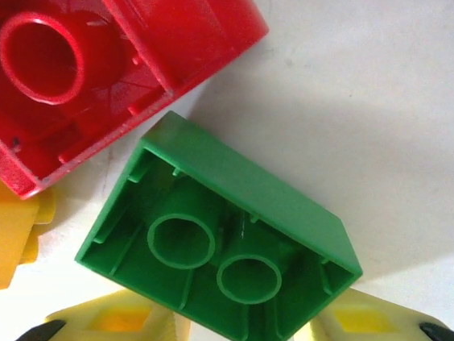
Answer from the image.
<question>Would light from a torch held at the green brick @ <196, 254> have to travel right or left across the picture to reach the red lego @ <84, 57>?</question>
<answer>left</answer>
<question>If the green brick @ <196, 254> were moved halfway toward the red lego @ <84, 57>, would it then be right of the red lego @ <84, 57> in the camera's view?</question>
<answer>yes</answer>
